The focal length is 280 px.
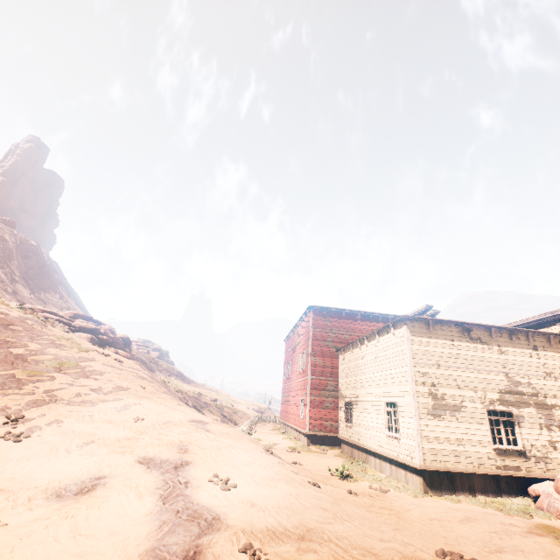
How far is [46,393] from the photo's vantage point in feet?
33.5

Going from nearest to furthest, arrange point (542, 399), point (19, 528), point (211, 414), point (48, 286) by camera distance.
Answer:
point (19, 528) < point (542, 399) < point (211, 414) < point (48, 286)

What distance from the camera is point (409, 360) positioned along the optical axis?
12.8 meters

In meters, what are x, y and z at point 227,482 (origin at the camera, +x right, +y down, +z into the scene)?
(-1.41, 5.39, 7.46)

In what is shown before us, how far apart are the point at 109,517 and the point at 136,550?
1147mm

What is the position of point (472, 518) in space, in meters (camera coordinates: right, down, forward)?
(6.14, 7.58, 8.91)

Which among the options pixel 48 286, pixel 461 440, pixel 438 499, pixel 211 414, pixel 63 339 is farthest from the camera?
pixel 48 286

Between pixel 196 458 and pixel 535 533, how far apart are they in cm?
1015

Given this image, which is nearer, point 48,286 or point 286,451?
point 286,451

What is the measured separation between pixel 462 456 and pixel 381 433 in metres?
3.83

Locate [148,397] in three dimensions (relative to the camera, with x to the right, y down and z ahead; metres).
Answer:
(-5.85, 5.23, 12.44)

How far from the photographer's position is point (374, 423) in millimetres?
15406

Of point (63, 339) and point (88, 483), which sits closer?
point (88, 483)

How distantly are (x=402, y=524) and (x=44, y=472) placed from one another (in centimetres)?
912

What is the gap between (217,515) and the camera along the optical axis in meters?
5.97

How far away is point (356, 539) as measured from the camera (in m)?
6.07

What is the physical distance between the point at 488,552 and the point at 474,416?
6.60 m

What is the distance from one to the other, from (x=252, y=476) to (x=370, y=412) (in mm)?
9922

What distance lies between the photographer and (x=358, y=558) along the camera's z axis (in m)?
5.38

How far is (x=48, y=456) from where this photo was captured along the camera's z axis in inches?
281

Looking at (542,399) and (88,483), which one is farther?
(542,399)

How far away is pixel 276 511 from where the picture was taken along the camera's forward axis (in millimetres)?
6617

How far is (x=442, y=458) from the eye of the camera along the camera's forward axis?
11398 mm
